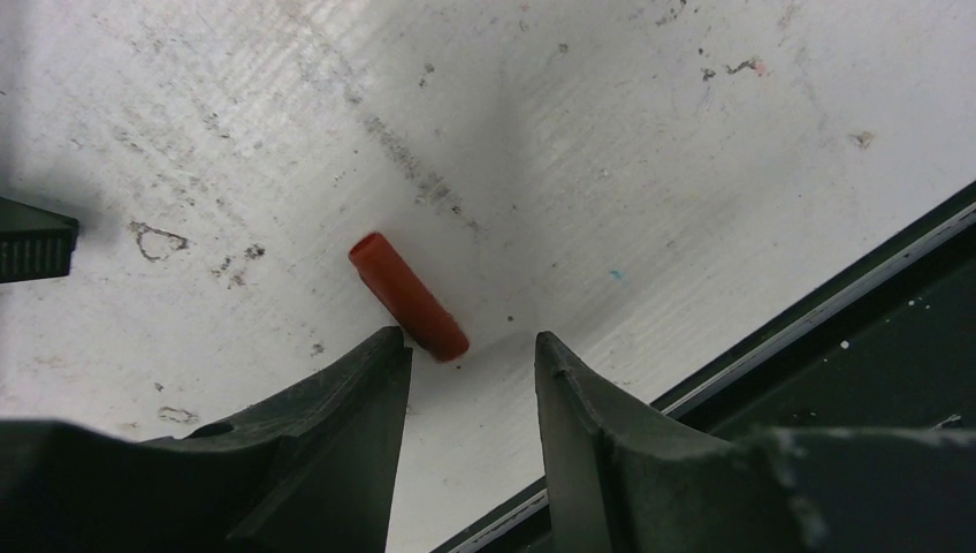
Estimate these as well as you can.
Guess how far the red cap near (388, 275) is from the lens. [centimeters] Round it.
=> 14 centimeters.
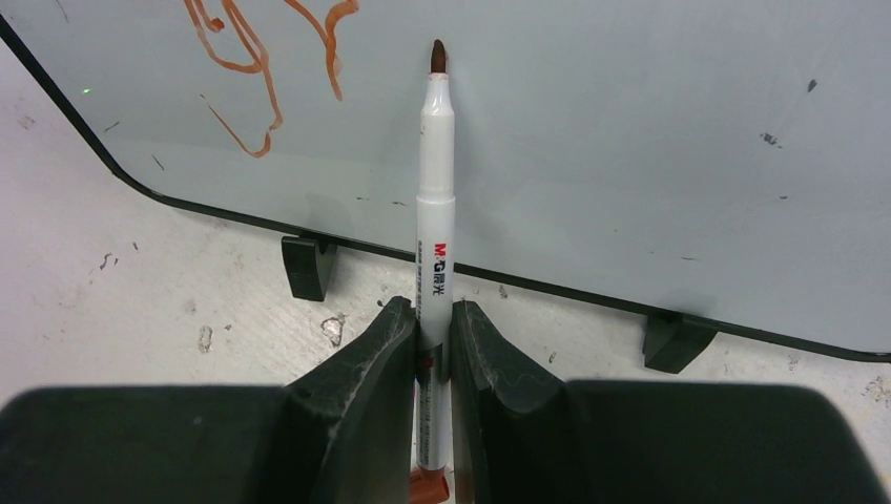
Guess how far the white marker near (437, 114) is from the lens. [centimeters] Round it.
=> 10 centimeters.
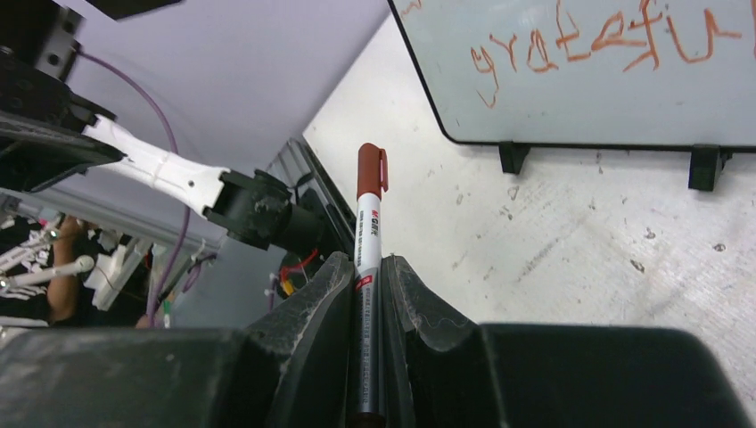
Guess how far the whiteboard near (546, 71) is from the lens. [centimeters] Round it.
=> 29 centimeters.
